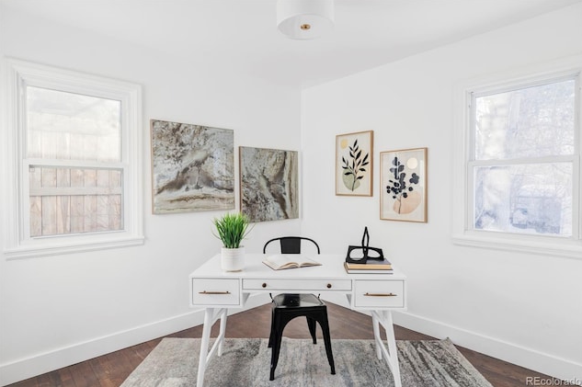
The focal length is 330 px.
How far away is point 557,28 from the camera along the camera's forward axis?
2310 mm

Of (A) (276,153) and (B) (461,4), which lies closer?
(B) (461,4)

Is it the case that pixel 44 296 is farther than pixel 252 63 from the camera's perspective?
No

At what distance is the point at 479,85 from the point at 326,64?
1389 mm

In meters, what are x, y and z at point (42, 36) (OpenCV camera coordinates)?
(-1.80, -1.14, 2.41)

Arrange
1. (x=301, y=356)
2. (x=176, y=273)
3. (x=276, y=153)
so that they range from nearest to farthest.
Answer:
1. (x=301, y=356)
2. (x=176, y=273)
3. (x=276, y=153)

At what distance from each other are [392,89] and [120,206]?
2.77 m

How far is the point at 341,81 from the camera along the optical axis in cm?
373

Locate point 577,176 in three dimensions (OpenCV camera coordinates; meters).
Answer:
(1.97, -0.12, 2.27)

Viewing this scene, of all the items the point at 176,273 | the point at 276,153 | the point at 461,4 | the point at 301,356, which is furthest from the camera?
the point at 276,153

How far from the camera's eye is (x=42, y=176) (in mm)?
2489

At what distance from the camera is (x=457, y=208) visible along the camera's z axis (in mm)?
2852

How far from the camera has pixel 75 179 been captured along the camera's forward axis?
2.64 meters

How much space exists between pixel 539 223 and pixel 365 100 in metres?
1.93

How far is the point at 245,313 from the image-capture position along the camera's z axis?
3639mm

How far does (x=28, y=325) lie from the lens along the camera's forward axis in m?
2.37

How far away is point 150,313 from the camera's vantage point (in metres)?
2.98

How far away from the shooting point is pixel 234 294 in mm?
2009

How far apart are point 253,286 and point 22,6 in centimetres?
244

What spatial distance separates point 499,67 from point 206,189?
276 centimetres

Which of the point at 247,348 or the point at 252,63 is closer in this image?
the point at 247,348

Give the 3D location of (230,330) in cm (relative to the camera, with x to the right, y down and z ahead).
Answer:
(-58, 131, 316)

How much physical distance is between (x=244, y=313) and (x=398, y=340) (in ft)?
5.35
